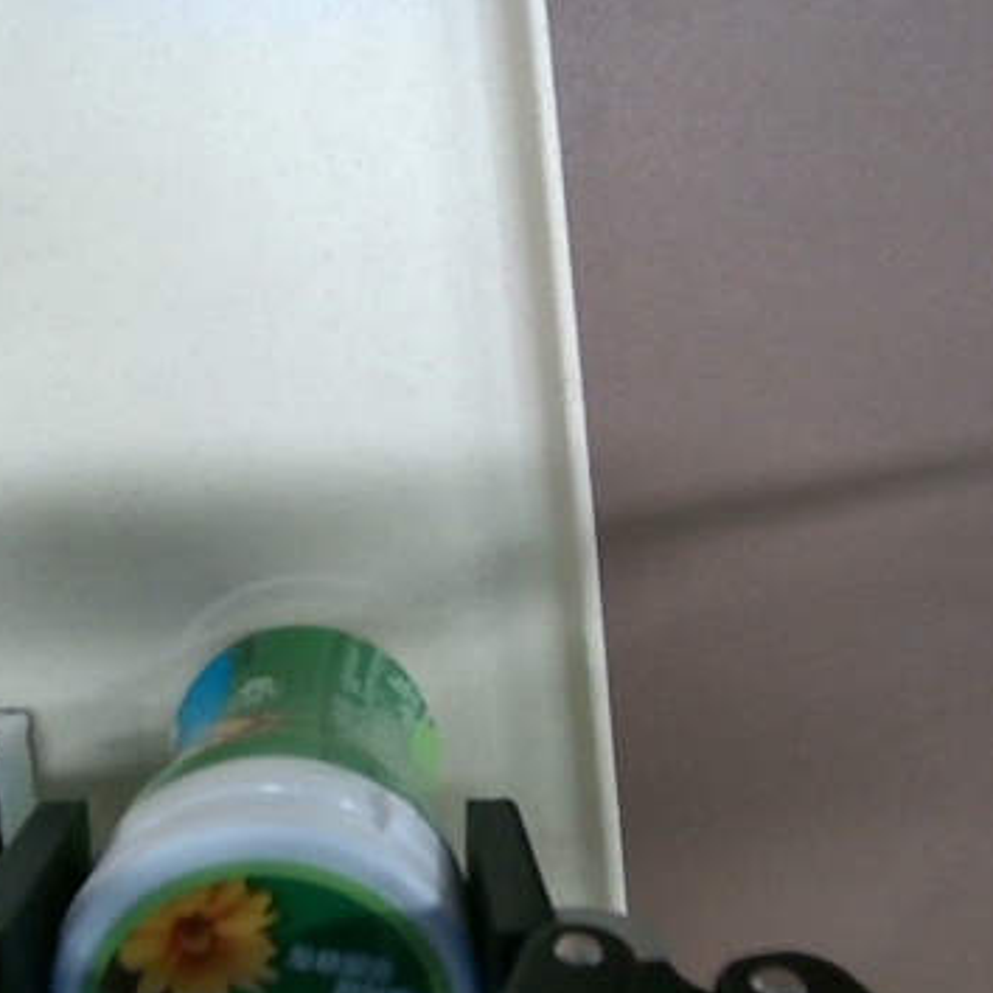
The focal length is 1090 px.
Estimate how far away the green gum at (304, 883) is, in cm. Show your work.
True size ≈ 4.6 cm
Endpoints: (88, 883), (458, 883)
Size in pixels = 458 − 88 = 370 px
Depth = focal length × true size ÷ size in pixels = 1090 × 4.6 ÷ 370 = 13.6 cm
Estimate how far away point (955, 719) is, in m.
0.219
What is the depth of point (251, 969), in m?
0.131
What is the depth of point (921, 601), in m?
0.215
